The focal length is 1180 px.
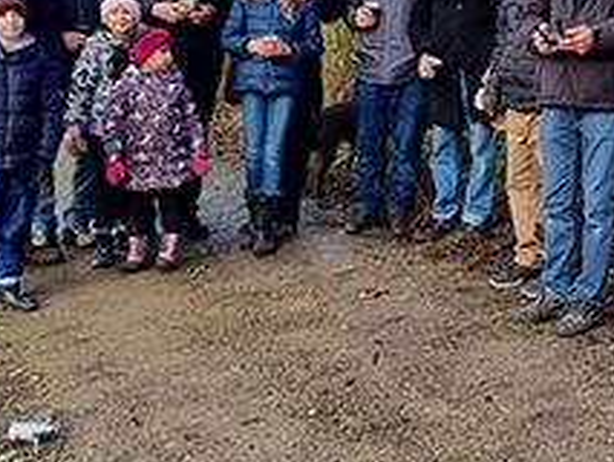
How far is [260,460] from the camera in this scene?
4.69 meters

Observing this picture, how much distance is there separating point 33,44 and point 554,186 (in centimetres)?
290

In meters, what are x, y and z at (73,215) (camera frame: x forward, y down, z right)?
(7.93, -0.12, -1.46)

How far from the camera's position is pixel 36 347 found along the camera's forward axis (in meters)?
6.15

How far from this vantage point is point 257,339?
601cm

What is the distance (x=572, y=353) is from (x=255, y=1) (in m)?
3.03

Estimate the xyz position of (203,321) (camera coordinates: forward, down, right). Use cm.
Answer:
(633, 46, -51)

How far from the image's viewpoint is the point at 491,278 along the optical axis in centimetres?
659

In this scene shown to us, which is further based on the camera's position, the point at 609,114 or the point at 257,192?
the point at 257,192

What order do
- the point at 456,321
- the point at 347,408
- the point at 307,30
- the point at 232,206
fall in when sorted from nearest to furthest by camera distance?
the point at 347,408
the point at 456,321
the point at 307,30
the point at 232,206

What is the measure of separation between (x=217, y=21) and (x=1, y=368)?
2585 mm

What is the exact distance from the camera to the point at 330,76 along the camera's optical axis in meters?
11.1

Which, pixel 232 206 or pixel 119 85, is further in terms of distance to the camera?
pixel 232 206

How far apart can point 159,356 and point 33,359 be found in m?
0.61

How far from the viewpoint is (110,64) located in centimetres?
698

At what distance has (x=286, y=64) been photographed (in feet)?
23.4

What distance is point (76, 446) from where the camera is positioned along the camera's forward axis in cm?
502

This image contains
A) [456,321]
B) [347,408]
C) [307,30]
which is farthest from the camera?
[307,30]

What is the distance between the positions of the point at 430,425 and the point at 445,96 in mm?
2800

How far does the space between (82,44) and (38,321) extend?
1744mm

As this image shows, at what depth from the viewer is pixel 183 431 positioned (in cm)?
504

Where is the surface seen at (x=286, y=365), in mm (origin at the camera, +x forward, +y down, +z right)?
(5648, 615, -79)
